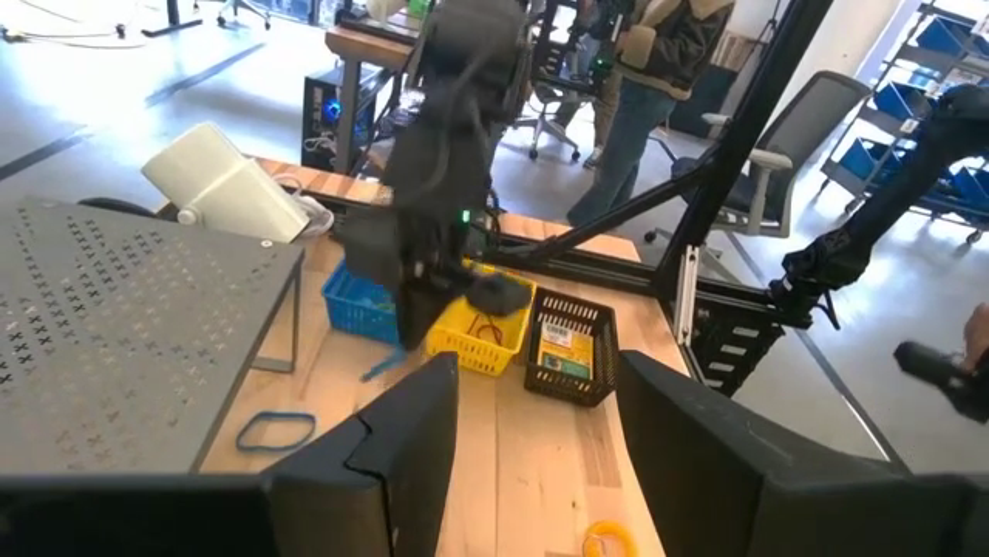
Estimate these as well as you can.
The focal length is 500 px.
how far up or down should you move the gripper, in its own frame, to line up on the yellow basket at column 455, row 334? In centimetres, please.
down: 18.6 cm
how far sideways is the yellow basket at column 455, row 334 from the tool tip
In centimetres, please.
left: 5.9 cm
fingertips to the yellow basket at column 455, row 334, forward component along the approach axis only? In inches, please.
15.9 in
